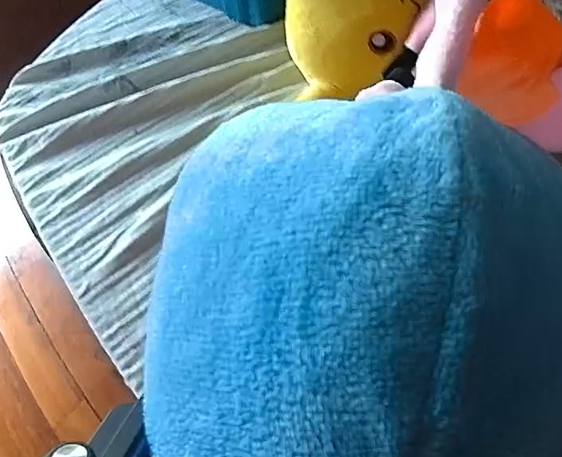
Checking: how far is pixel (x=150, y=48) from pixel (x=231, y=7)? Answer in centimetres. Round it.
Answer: Around 10 cm, point to point.
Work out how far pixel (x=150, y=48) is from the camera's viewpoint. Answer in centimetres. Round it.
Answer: Depth: 49 cm.
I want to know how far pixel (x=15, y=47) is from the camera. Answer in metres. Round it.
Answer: It's 1.47 m away.
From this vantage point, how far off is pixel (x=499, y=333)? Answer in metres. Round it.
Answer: Approximately 0.06 m.
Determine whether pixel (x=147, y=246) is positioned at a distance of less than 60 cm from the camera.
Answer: Yes
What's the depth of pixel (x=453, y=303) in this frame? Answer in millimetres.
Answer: I'd estimate 62 mm.
